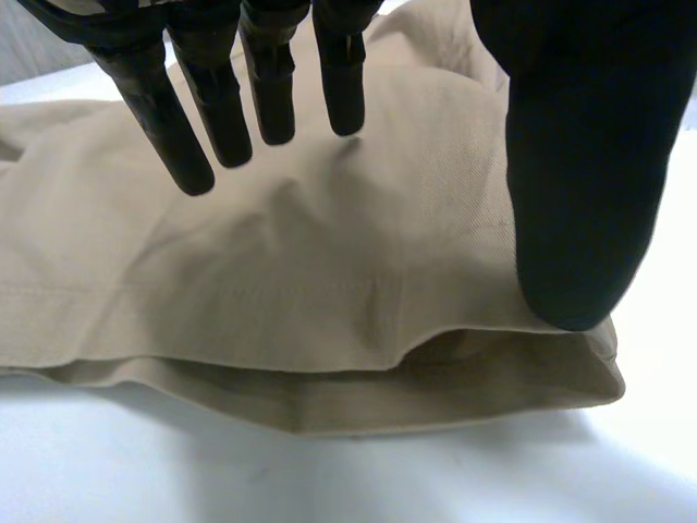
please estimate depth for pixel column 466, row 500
20.7 cm

